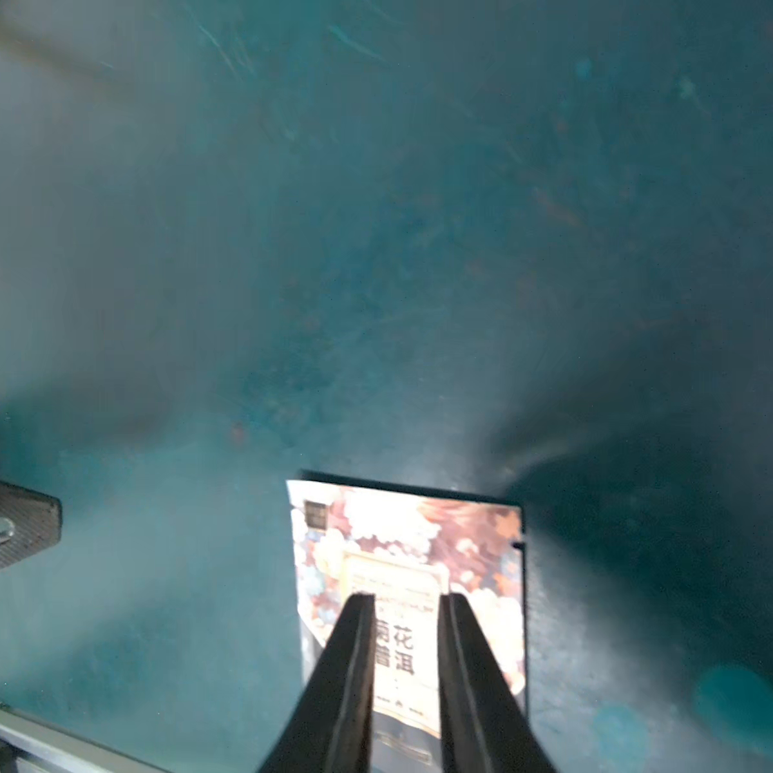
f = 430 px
**Question:** What advance is still needed to bring the fingertips level with the loose black-edged tea bag at (x=406, y=534)?
**Answer:** 3.3 centimetres.

**Question:** Compute the lateral displacement of the loose black-edged tea bag at (x=406, y=534) from the center of the fingertips.
**Answer:** 0.2 centimetres to the right.

